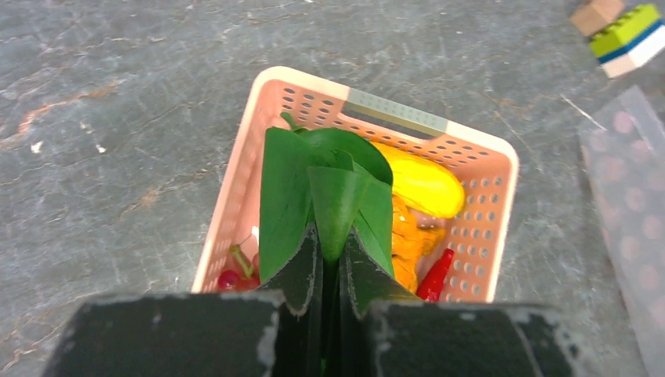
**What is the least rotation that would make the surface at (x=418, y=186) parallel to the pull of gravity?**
74°

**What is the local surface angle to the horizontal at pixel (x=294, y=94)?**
81°

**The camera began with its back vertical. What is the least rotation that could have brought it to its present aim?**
79°

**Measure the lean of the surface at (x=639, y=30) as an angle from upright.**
88°

